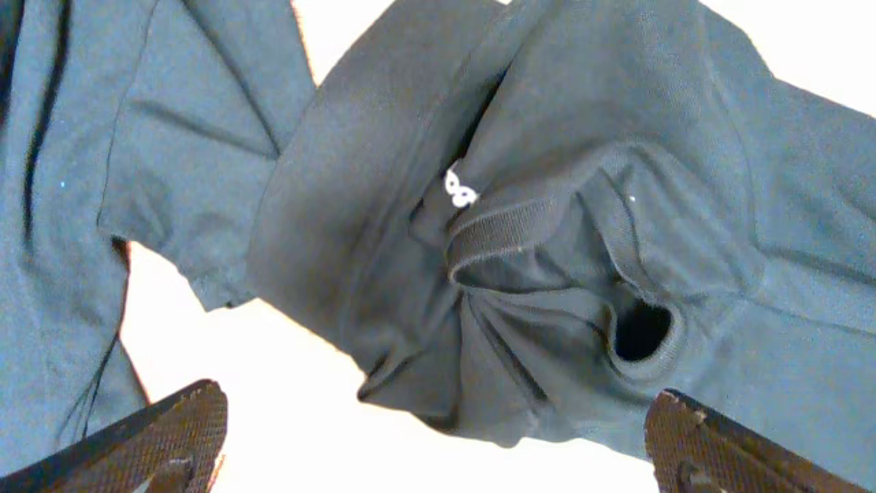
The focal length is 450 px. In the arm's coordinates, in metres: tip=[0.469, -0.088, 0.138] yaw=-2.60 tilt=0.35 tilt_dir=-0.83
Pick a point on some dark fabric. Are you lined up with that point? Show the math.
Dark fabric: pixel (652, 264)
Where the gripper would land: (457, 282)
Gap right in the picture ≈ 0.092 m
Gap up in the picture ≈ 0.015 m
Picture right, in the arm's axes = (cos(yaw), sin(yaw)) = (cos(-2.60), sin(-2.60)) = (-0.857, -0.516)
Picture up, in the arm's axes = (-sin(yaw), cos(yaw)) = (0.516, -0.857)
Move = gap right * picture right + gap up * picture up = 0.092 * (-0.857, -0.516) + 0.015 * (0.516, -0.857) = (-0.071, -0.060) m
Target = tip + move = (0.469, -0.088) + (-0.071, -0.060) = (0.398, -0.148) m
Length of the move = sqrt((-0.071)^2 + (-0.060)^2) = 0.093 m
Lined up (within 0.02 m)? 0.093 >= 0.02, so no
